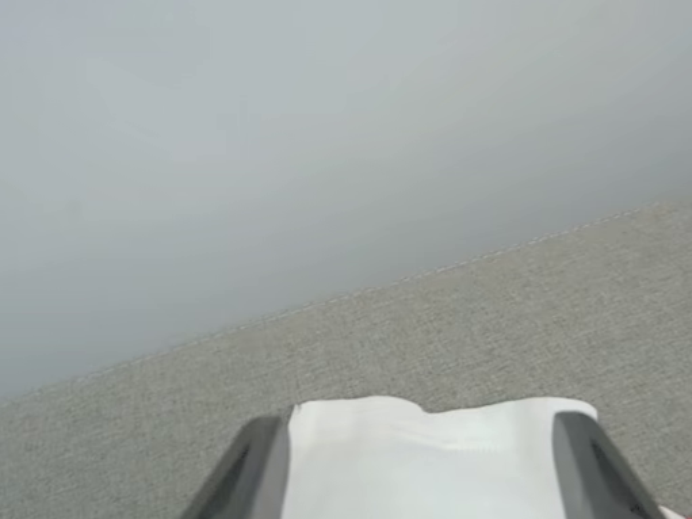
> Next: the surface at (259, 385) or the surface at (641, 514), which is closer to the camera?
the surface at (641, 514)
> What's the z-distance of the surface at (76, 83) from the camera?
about 36.0 cm
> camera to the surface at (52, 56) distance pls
about 34.7 cm
